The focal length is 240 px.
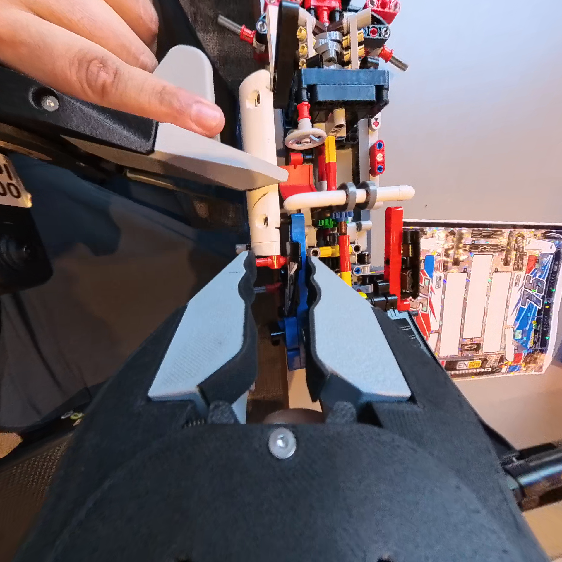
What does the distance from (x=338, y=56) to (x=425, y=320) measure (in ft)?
0.706

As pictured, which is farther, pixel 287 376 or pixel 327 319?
pixel 287 376

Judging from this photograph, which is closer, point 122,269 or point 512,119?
point 512,119

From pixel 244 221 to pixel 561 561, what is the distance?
411 millimetres

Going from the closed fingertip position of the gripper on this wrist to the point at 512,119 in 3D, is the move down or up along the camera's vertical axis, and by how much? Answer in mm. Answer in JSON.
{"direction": "up", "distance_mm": 128}

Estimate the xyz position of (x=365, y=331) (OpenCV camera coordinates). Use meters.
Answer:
(0.030, 0.018, 0.083)

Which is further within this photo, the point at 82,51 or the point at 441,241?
the point at 441,241

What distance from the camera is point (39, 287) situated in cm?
25.4

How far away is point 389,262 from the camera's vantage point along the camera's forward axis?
155 millimetres

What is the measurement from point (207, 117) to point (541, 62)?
297 mm

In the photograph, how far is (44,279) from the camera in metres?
0.152

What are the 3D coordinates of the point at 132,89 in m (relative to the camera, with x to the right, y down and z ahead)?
(-0.062, -0.081, 0.099)

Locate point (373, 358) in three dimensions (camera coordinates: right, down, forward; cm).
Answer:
(2.9, 2.4, 7.3)

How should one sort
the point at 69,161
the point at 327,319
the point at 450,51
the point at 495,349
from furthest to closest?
the point at 495,349 → the point at 450,51 → the point at 69,161 → the point at 327,319

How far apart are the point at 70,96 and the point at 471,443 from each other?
16.9 centimetres

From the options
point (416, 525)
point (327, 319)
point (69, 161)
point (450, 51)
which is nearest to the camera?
point (416, 525)

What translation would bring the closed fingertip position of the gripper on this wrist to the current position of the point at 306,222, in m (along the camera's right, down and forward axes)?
(0.017, -0.025, 0.003)

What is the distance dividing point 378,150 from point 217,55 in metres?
0.888

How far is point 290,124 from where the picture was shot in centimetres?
14.0

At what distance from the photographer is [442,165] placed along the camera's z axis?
0.668 ft

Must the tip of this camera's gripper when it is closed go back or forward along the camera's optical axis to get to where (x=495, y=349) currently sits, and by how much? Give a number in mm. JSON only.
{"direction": "forward", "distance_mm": 92}

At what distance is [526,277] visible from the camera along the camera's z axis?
9.32 inches

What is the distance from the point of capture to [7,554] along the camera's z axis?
21.2 cm

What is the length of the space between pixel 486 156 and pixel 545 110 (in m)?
0.068

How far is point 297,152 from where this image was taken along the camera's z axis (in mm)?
145

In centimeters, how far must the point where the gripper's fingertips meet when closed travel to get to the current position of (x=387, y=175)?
12.4

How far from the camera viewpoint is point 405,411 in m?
0.060
